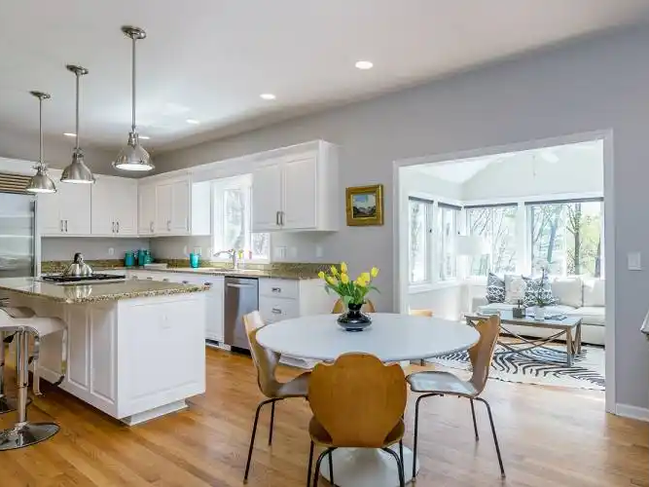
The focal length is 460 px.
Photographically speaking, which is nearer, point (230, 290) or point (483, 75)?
point (483, 75)

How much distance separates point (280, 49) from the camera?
3.27 meters

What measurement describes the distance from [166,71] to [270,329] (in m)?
2.41

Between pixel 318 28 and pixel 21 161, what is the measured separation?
4295 millimetres

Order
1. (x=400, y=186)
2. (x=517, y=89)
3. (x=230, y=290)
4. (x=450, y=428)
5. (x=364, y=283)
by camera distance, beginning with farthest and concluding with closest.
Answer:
(x=230, y=290), (x=400, y=186), (x=517, y=89), (x=450, y=428), (x=364, y=283)

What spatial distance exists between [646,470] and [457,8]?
2694mm

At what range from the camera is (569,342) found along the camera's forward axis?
4.10 metres

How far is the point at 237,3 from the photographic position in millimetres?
2653

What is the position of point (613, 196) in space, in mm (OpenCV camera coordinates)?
(1942, -317, 2929)

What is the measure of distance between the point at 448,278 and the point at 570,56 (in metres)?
4.06

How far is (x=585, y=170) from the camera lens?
5.95 meters

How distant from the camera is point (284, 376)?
411 centimetres

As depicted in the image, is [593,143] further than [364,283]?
Yes

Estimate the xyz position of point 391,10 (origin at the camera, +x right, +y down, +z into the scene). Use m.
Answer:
(0.40, -1.37, 2.67)

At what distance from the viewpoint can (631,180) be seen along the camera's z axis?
2.86m

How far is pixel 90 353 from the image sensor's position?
3209mm

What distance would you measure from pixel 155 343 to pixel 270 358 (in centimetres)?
109

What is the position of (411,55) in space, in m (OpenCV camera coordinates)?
(0.64, -1.38, 3.31)

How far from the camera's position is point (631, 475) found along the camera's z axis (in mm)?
2150

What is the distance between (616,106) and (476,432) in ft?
7.58

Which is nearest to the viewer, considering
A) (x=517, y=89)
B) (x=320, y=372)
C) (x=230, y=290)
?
(x=320, y=372)

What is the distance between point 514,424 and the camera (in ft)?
9.35

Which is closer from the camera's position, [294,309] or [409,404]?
[409,404]
